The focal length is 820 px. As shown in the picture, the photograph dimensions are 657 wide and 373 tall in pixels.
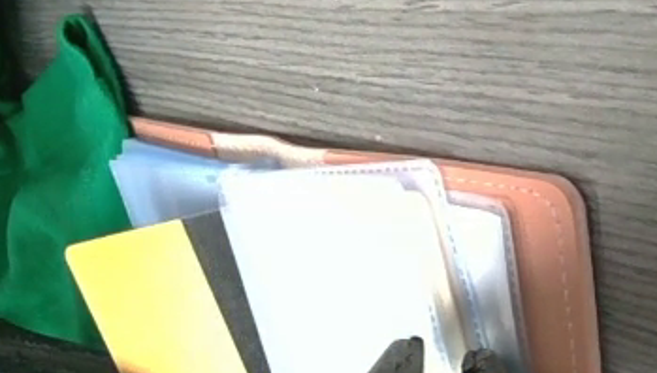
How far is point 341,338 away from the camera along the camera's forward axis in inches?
6.65

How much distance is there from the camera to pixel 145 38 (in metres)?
0.212

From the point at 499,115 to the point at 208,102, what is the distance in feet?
0.299

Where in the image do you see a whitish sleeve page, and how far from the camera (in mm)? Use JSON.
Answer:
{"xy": [330, 275], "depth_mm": 163}

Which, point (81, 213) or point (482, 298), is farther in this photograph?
point (81, 213)

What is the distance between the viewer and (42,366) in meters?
0.203

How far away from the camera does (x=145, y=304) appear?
0.195m

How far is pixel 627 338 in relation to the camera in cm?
12.1

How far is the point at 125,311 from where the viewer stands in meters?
0.198

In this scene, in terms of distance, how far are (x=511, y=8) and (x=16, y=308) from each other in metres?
0.237

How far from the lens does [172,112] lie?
216 mm

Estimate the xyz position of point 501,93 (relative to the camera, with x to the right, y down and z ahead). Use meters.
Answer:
(0.027, -0.014, 0.124)

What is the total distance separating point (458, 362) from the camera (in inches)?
5.83

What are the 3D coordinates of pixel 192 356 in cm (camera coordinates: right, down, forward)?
(-3.1, 4.0, 19.6)

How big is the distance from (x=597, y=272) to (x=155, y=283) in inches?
4.23

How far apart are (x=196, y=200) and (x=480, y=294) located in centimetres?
8.6

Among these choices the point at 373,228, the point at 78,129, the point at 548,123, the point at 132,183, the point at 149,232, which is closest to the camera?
the point at 548,123

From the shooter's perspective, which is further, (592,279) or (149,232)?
(149,232)
